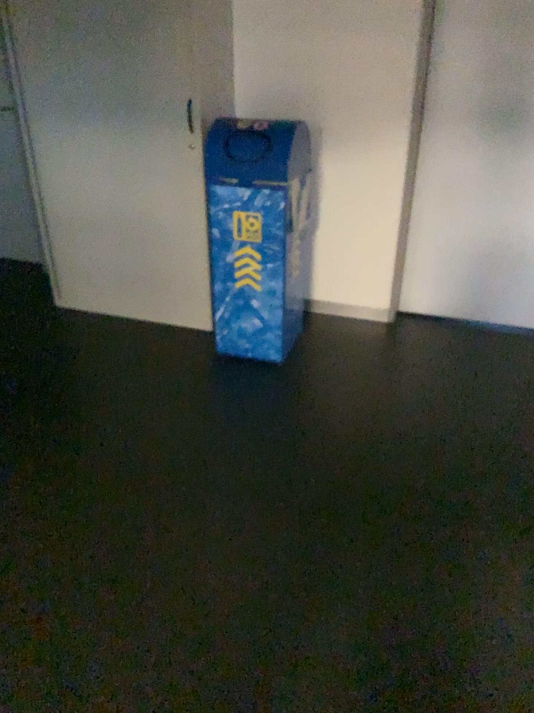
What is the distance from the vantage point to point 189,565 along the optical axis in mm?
1836

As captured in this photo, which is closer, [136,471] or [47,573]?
[47,573]

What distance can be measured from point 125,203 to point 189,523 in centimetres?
177

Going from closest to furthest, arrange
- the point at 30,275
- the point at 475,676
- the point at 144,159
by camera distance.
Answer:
1. the point at 475,676
2. the point at 144,159
3. the point at 30,275

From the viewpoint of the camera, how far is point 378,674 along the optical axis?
1.53 meters

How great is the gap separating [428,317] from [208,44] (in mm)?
1822

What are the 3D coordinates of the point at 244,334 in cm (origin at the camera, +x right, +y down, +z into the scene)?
(-10, -7, 293)

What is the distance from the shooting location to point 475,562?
1.85 meters

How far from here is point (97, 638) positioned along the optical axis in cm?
162

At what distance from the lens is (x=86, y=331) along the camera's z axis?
3236mm

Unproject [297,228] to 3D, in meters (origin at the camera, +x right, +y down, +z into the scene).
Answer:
(0.16, -0.60, 3.00)

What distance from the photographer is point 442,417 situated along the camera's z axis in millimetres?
2535

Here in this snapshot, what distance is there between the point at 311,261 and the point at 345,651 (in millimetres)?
2194

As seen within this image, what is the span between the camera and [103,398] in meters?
2.66

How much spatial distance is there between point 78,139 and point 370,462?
2.10 metres

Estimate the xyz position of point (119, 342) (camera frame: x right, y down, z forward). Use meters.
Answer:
(-0.76, -0.03, 3.12)

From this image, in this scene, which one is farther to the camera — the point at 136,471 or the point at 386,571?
the point at 136,471

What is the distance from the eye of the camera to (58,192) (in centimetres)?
317

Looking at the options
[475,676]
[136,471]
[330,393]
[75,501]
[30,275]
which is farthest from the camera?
[30,275]

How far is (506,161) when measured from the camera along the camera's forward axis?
2.92 meters

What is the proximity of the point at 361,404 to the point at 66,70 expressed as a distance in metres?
2.07

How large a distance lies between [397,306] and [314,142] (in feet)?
3.41

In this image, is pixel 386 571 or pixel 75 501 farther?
pixel 75 501
